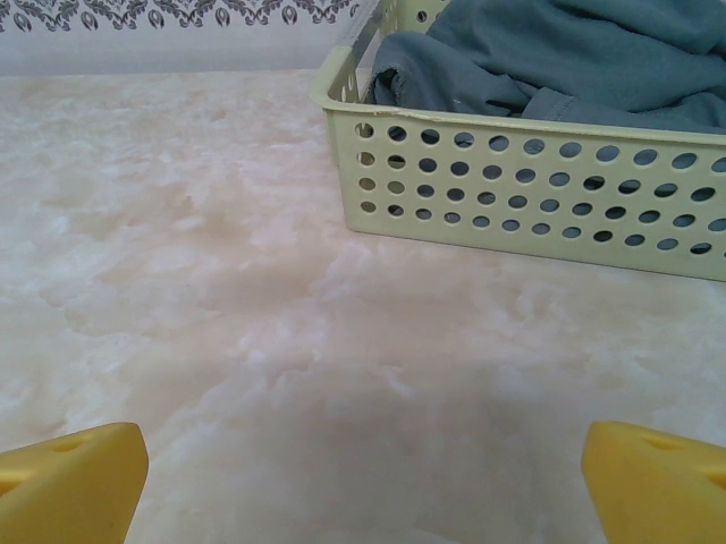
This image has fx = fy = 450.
### Looking at this shot, is the blue-grey cloth at 621,62 on the right side of the fingertips? (Y/N)
Y.

### To drag the blue-grey cloth at 621,62 across to the green basket at 447,178, does it go up or down in the image?
Down.

### With the blue-grey cloth at 621,62 as the reference, is the green basket at 447,178 to its left or right in the image?
Left.

